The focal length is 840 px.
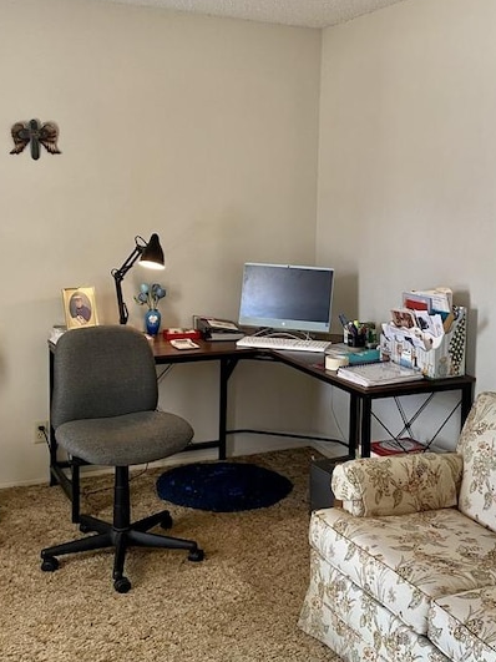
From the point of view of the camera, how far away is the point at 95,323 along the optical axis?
167 inches

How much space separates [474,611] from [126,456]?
1.50 m

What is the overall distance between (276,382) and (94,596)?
1937 millimetres

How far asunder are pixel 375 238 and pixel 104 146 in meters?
1.46

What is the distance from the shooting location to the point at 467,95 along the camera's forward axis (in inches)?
140

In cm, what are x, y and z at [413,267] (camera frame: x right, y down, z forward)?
(79, -31, 400)

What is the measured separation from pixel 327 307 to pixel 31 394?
1553mm

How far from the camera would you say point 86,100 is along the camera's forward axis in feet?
13.8

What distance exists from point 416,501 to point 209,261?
2093mm

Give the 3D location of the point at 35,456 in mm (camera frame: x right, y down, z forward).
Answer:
(-1079, 639, 4385)

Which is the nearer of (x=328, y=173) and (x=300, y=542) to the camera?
(x=300, y=542)

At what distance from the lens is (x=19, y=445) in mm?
4339

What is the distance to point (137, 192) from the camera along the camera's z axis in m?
4.38

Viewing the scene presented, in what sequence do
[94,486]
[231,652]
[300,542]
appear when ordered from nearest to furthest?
[231,652] < [300,542] < [94,486]

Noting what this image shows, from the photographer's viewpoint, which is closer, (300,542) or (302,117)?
(300,542)

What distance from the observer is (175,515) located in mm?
3976

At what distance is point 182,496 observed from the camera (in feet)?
13.7

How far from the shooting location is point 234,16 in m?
4.40

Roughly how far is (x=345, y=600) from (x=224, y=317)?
225cm

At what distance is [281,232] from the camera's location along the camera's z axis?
15.6 ft

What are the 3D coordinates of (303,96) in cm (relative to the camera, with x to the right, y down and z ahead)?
(31, -132, 468)

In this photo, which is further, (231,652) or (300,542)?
(300,542)

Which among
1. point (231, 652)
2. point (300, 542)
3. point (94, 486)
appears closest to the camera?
point (231, 652)
